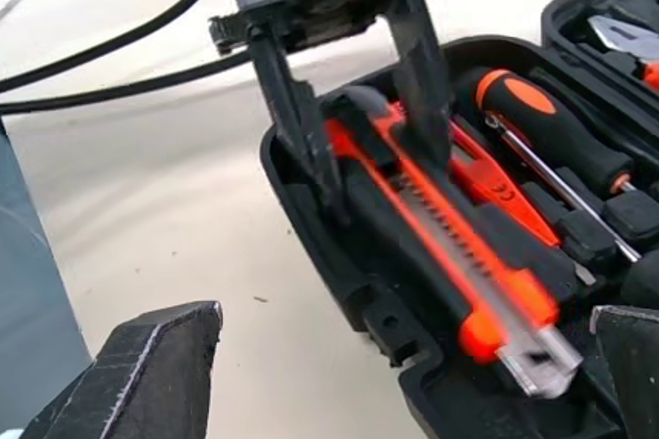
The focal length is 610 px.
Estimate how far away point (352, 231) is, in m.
0.225
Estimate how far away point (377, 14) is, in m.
0.235
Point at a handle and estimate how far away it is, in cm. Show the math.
Position in the image: (526, 108)
Opposite edges: (532, 146), (563, 106)
Apparent span = √((563 - 532)² + (146 - 106)²) = 51 px
True span ≈ 2.1 cm
Depth = focal length · true span / apparent span = 610 · 2.1 / 51 = 25.1 cm
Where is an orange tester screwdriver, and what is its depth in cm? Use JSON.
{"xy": [407, 200], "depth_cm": 21.8}
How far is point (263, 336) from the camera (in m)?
0.231
